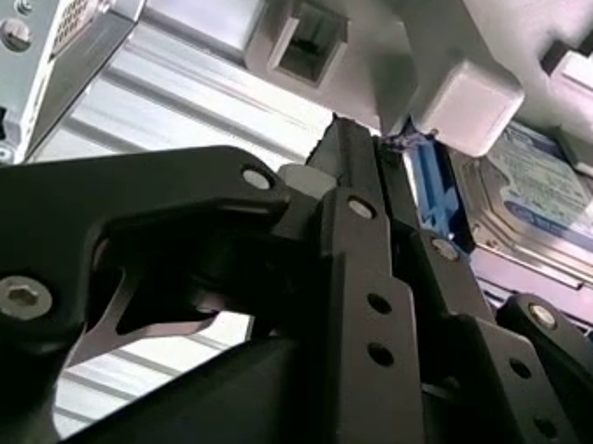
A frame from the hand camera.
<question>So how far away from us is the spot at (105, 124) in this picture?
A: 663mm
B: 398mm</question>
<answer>B: 398mm</answer>
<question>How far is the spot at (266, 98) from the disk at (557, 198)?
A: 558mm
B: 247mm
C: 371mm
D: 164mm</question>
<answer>D: 164mm</answer>
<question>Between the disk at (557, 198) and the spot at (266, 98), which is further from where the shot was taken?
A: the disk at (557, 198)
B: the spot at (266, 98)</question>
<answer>B: the spot at (266, 98)</answer>
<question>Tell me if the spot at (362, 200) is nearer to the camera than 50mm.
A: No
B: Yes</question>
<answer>A: No</answer>
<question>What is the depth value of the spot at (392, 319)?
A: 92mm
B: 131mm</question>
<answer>A: 92mm</answer>
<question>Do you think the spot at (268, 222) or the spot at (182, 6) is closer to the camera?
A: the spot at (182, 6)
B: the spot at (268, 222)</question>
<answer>B: the spot at (268, 222)</answer>
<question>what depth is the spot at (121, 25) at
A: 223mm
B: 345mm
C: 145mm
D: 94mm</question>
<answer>B: 345mm</answer>
